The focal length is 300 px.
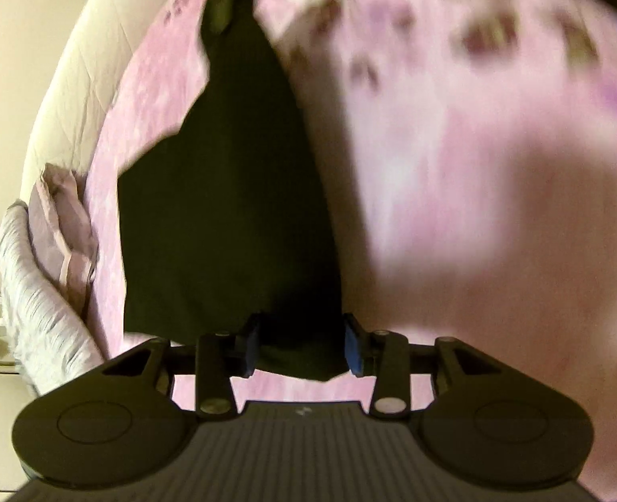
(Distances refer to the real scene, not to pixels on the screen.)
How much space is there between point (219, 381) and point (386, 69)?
206mm

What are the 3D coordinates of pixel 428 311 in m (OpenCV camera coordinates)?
(0.070, 0.035, 0.160)

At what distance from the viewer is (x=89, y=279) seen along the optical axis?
60.3cm

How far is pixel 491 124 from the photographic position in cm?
13.3

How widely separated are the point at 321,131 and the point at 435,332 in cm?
15.9

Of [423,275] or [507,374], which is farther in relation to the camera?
[423,275]

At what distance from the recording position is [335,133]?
0.662ft

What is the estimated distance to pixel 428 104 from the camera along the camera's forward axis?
157 mm

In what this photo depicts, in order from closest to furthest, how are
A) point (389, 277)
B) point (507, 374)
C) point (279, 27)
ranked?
point (507, 374) < point (389, 277) < point (279, 27)

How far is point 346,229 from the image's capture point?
0.194 metres

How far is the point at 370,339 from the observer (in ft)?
0.351

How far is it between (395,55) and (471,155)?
0.301 feet

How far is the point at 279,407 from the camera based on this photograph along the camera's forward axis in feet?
0.208

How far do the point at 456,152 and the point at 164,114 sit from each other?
0.461m

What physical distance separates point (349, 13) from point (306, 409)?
0.274m

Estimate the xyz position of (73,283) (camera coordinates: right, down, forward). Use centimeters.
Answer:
(-58.4, 7.6, 56.7)

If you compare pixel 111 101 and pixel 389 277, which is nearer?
pixel 389 277

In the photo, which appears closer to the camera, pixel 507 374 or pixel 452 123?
pixel 507 374

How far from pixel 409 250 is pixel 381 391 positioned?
4.44 inches

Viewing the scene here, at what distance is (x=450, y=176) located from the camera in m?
0.151

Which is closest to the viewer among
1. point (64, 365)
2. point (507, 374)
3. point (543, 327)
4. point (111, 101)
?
point (507, 374)

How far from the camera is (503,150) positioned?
13.1 centimetres

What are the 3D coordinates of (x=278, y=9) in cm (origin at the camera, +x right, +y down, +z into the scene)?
(-3.3, -27.0, 25.0)
